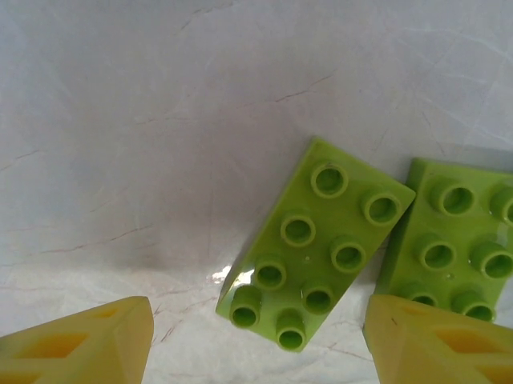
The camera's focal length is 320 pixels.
Q: Any idea how wide the lime brick at pixel [309, 244] is?
A: For the lime brick at pixel [309, 244], the width is 3.2 cm.
Q: depth from camera for the lime brick at pixel [309, 244]
A: The lime brick at pixel [309, 244] appears at a camera distance of 9.1 cm.
